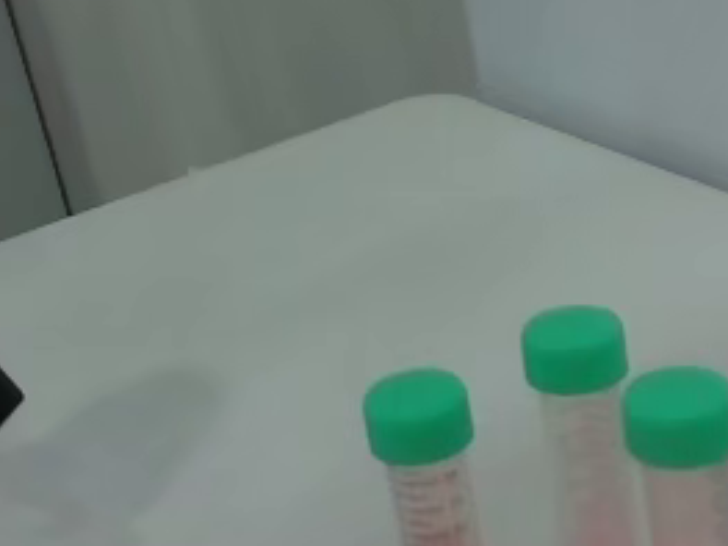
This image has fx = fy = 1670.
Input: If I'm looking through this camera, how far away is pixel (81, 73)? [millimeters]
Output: ~1423 millimeters
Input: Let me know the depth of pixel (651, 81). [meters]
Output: ~0.705 meters
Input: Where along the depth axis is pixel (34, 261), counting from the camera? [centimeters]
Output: ~72.8 centimeters
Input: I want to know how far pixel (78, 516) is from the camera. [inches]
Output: ~20.7 inches
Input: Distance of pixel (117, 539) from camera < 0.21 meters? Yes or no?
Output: No
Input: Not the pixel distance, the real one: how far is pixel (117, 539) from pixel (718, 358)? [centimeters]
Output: ~20.2 centimeters
